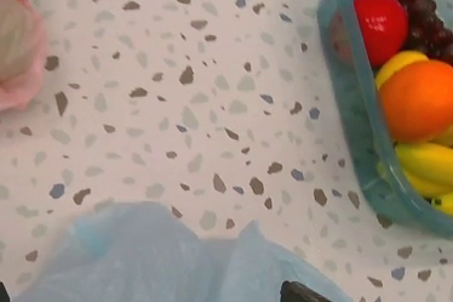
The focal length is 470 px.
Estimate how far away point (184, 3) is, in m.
0.528
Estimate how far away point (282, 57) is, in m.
0.536
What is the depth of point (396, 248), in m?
0.495
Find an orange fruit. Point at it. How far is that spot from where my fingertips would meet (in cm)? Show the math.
Where the fingertips would meet: pixel (141, 291), depth ≈ 14.8 cm
Orange fruit: pixel (424, 95), depth ≈ 41.4 cm
Ahead = object depth - fingertip depth = 41.4 - 14.8 = 26.6 cm
Right of the fingertips ≈ 23.6 cm
Down from the fingertips ≈ -12.9 cm
Total distance = √(ahead² + right² + down²) = √(26.6² + 23.6² + (-12.9)²) = 37.8 cm
